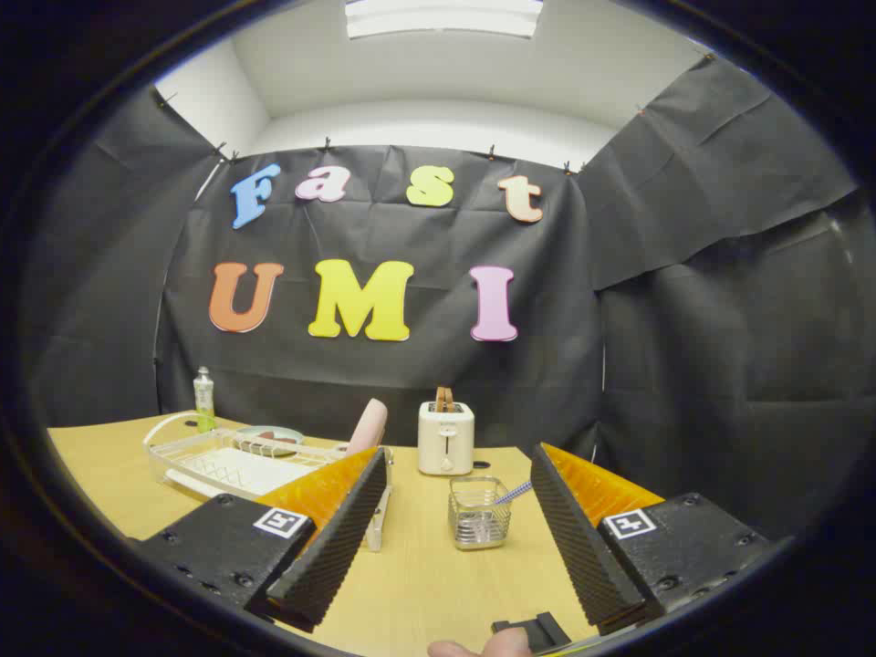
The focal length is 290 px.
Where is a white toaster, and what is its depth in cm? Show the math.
Location: (444, 427)
Opposite edges: (417, 437), (473, 439)
Size in the image = √((473 - 417)² + (439 - 437)²) = 56 px
True size ≈ 11.7 cm
Distance from the camera = focal length · true size / size in the image = 290 · 11.7 / 56 = 60.6 cm
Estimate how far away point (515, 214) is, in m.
1.066
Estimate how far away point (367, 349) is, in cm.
89.1
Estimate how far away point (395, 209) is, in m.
0.973
